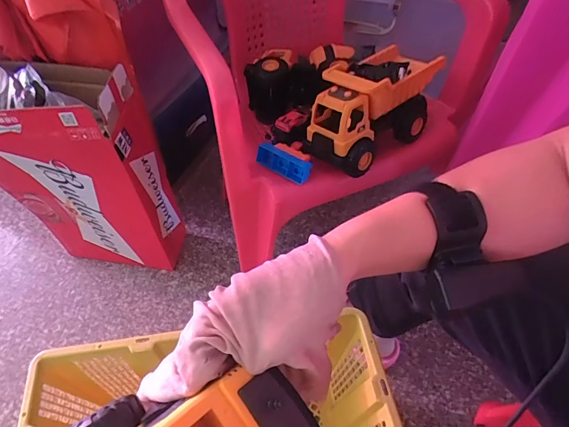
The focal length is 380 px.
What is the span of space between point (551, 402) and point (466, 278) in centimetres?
20.3

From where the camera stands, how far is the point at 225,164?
1.867 ft

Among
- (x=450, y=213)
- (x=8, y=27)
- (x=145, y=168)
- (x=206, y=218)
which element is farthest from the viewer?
(x=206, y=218)

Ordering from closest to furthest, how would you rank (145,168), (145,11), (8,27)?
(8,27)
(145,168)
(145,11)

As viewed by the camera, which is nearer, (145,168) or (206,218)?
(145,168)

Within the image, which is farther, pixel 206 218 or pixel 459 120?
pixel 206 218

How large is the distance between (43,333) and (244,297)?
768 mm

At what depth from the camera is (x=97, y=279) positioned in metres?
0.866

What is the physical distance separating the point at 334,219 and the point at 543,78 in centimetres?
54.7

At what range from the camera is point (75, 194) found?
0.667 metres

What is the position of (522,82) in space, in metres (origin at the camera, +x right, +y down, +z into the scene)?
(0.320, -0.174, 0.559)

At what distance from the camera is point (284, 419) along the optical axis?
0.773 ft

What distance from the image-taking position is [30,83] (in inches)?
20.94

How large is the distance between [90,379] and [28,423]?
131 mm

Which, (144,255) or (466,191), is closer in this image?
(466,191)

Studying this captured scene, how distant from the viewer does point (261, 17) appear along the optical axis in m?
0.754

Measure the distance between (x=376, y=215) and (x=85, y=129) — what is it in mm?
441

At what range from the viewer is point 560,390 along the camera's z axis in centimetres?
36.1

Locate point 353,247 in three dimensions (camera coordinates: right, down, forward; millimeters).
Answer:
(47, 25, 267)

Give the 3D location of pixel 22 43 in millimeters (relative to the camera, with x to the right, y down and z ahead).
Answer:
(-390, -250, 548)

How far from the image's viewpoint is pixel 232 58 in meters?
0.763

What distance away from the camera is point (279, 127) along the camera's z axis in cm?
65.4

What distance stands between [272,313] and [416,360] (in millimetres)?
655
